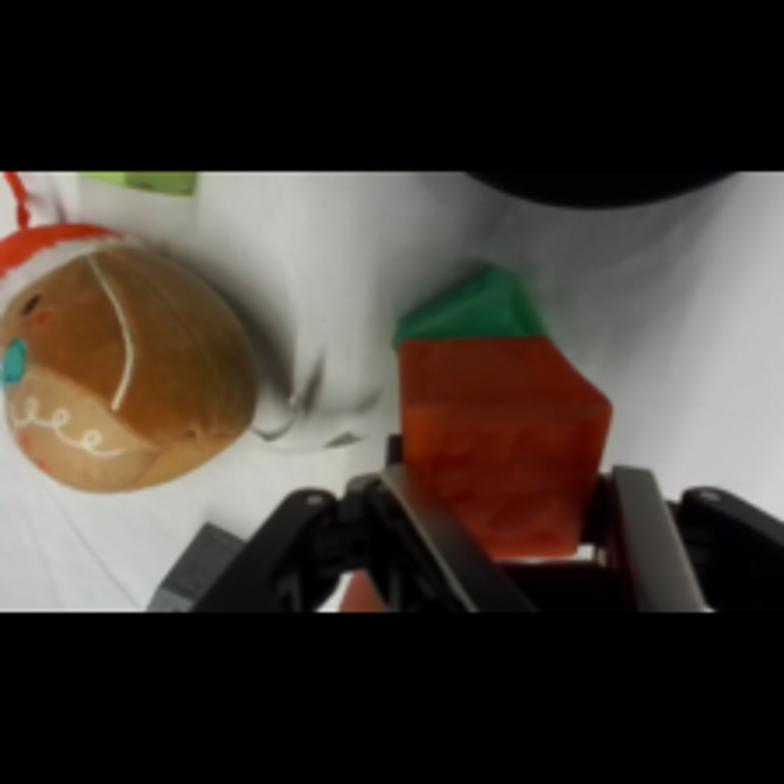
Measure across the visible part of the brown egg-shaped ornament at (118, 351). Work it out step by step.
True span ≈ 8.7 cm
Opposite edges: (87, 257), (161, 480)
Apparent span = sqrt((161 - 87)^2 + (480 - 257)^2) = 235 px
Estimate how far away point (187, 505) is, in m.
0.25
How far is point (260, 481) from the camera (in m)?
0.24
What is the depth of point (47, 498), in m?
0.26
